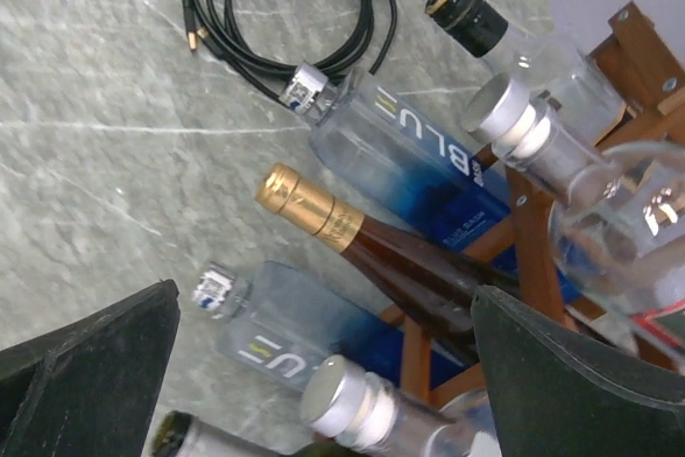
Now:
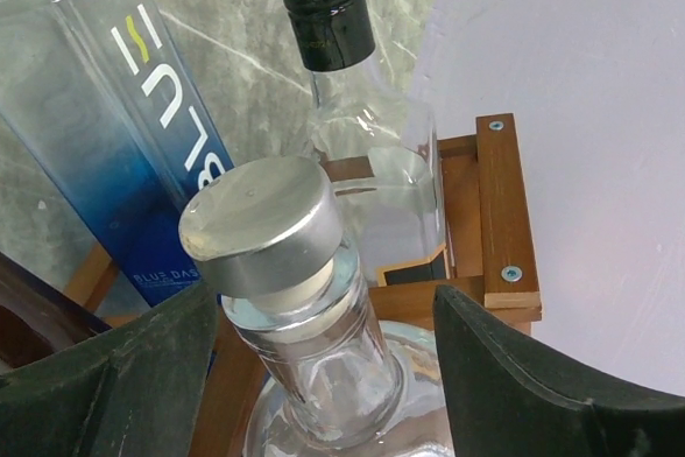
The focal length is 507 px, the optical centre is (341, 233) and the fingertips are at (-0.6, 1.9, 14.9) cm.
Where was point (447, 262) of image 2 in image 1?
[632, 111]
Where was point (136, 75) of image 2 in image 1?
[395, 119]
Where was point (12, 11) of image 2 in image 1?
[334, 118]
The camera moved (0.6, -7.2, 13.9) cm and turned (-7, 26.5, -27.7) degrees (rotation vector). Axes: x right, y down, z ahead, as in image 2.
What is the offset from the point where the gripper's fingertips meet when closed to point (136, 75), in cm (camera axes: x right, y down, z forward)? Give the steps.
Match in image 1: (395, 119)
Lens distortion: small
Corrected for the turn = (395, 119) rotated by (7, -26.5, 27.7) degrees = (228, 31)
Shift in x = 228 − 136 = 92 px
Pixels from centre = 228 − 341 = -113 px
Depth = (focal length × move right − pixels from centre × move ahead) ÷ shift = (507 × 0.6 − (-113) × 13.9) ÷ 92 = (304.2 − (-1570.7)) ÷ 92 = 1874.9 ÷ 92 = 20.4 cm
Right of the camera = (x − centre x) × depth ÷ focal length = (136 − 341) × 20.4 ÷ 507 = -8.2 cm
Down from the camera = (y − centre y) × depth ÷ focal length = (75 − 233) × 20.4 ÷ 507 = -6.4 cm
From the fingertips = (right, down, depth) − fingertips = (-8.2, -6.4, 20.4) − (-0.6, 1.9, 14.9) = (-7.6, -8.3, 5.5) cm
Would the fingertips close on that exact spot? no
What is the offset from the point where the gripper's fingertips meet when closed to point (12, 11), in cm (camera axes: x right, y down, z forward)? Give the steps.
Match in image 1: (334, 118)
Lens distortion: small
Corrected for the turn = (334, 118) rotated by (7, -26.5, 27.7) degrees = (167, -12)
Shift in x = 167 − 12 = 155 px
Pixels from centre = 167 − 341 = -174 px
Depth = (focal length × move right − pixels from centre × move ahead) ÷ shift = (507 × 0.6 − (-174) × 13.9) ÷ 155 = (304.2 − (-2418.6)) ÷ 155 = 2722.8 ÷ 155 = 17.6 cm
Right of the camera ≈ -11.6 cm
Down from the camera ≈ -7.8 cm
From the fingertips = (right, down, depth) − fingertips = (-11.6, -7.8, 17.6) − (-0.6, 1.9, 14.9) = (-11.0, -9.7, 2.7) cm
Would the fingertips close on that exact spot? no
